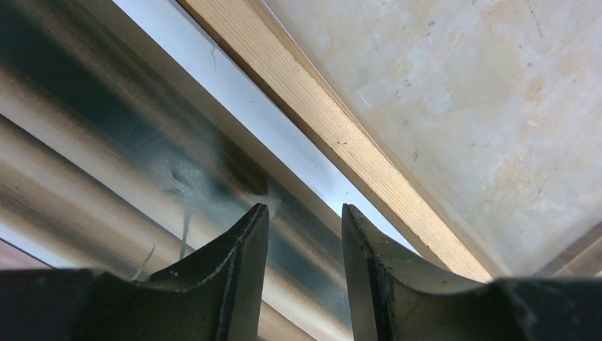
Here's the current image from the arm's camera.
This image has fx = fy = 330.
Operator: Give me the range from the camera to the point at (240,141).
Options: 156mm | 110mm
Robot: 156mm
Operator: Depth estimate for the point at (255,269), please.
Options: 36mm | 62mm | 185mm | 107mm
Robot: 107mm
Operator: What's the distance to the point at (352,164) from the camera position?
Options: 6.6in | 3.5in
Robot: 6.6in
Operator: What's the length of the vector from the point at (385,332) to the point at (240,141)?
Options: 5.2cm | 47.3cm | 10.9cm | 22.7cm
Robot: 10.9cm
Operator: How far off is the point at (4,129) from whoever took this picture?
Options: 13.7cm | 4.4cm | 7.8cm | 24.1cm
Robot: 13.7cm
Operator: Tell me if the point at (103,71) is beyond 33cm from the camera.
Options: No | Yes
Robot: No
